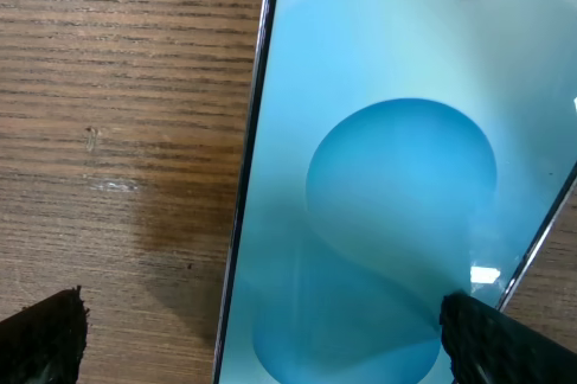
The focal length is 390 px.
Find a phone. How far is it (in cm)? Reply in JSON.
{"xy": [449, 71], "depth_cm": 7.5}
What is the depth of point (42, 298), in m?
0.122
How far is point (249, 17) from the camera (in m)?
0.082
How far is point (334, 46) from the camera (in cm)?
7.6
